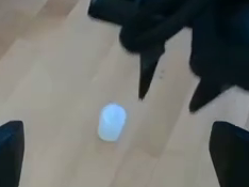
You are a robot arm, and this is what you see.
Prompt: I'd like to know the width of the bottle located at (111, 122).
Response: 1.4 inches

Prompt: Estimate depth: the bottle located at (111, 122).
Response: 17.6 inches

